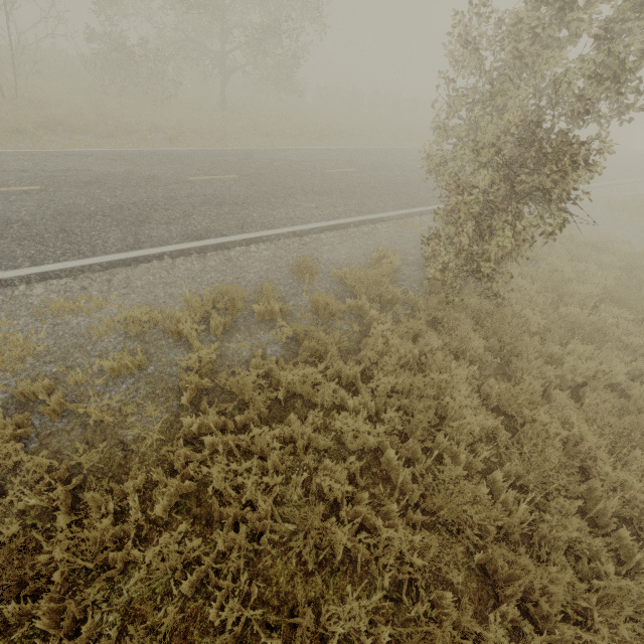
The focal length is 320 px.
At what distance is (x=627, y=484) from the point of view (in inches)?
152

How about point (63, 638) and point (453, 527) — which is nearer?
point (63, 638)

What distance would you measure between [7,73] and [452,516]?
27.2 m

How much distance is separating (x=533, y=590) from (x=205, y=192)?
997 centimetres

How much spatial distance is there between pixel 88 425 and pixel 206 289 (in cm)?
291

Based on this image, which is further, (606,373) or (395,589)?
(606,373)

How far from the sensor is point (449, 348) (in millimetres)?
5934

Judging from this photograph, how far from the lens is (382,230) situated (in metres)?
9.27

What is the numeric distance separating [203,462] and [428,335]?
160 inches

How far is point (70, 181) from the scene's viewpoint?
8.24 meters

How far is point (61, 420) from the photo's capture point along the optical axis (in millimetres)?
3850

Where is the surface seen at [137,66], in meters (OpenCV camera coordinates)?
(-9.27, -12.81, 16.17)

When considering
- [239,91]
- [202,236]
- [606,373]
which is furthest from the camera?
[239,91]

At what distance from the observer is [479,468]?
4.02 meters

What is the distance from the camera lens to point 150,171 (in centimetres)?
956

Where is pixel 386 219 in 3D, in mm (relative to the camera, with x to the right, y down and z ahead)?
(1970, -3100, 9773)

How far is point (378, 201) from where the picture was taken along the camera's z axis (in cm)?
1051

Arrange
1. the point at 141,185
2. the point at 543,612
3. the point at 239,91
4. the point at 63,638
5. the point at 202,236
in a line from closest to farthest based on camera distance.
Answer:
the point at 63,638 → the point at 543,612 → the point at 202,236 → the point at 141,185 → the point at 239,91

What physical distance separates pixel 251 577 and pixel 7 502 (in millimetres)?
2442

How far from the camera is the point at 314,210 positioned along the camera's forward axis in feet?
30.2

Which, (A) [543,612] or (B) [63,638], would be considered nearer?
(B) [63,638]

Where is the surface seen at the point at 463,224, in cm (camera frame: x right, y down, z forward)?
(241, -166, 549)
